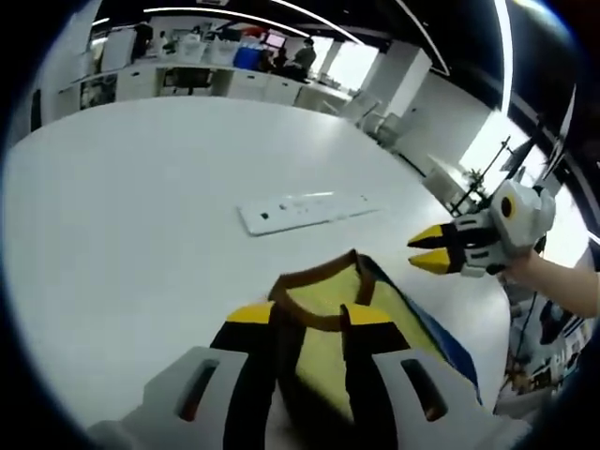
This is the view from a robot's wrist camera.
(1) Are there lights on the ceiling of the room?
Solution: Yes, there are long strip lights on the ceiling.
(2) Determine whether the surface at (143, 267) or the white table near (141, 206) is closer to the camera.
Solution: the surface at (143, 267)
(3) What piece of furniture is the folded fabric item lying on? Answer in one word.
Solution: Table
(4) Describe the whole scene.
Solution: A gripper with yellow-tipped fingers is at a yellow fabric item with brown and dark blue edging on a large white table, with a long white object lying further back. A second, similar gripper is on the right, with a person's arm behind it. The background is a bright workspace with counters, assorted items and strip lights on a dark ceiling.
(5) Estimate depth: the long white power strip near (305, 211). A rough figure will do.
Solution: ~30 centimeters
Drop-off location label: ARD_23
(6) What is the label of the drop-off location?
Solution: ARD_23
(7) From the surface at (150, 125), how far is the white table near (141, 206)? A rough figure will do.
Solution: ~28 centimeters
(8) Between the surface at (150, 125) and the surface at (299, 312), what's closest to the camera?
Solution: the surface at (299, 312)
